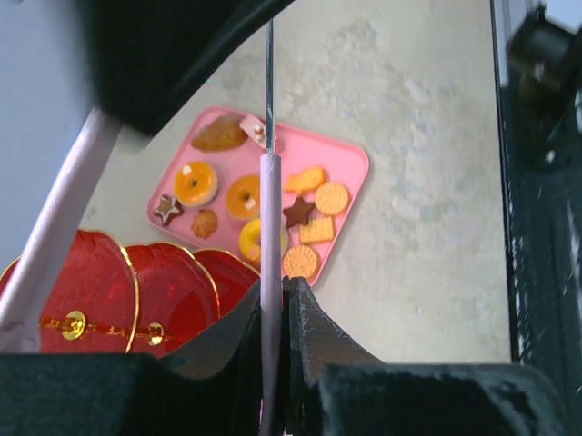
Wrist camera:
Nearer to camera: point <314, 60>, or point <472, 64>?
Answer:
point <472, 64>
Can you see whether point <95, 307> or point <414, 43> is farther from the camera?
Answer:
point <414, 43>
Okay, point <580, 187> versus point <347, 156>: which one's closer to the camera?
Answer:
point <580, 187>
